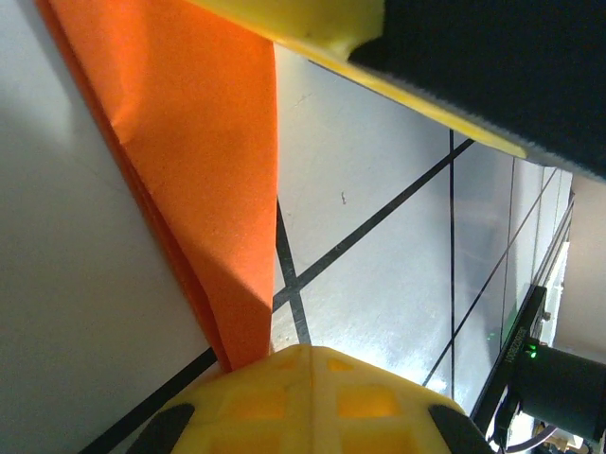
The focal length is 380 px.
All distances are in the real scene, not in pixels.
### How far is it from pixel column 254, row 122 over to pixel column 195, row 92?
~1.3 cm

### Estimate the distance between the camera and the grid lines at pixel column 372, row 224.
Its depth is about 11.5 cm.

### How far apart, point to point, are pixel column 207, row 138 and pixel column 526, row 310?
It's about 39.0 cm.

